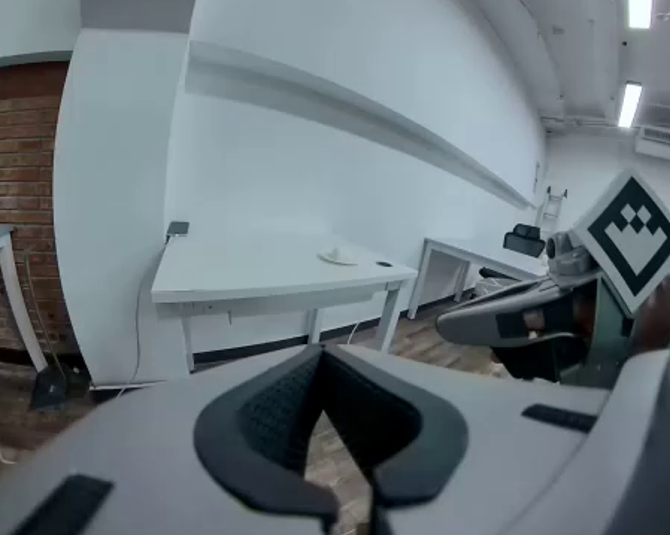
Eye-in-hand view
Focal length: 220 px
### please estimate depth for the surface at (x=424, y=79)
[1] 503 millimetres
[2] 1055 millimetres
2

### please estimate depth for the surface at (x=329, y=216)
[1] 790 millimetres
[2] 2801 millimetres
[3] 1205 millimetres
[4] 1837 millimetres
3

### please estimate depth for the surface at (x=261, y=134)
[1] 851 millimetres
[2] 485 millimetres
1

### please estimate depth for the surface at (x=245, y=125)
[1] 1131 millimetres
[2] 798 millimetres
2

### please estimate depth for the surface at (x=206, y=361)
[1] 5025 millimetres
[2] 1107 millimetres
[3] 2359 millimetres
2

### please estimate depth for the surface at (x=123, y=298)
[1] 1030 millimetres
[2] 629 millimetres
2

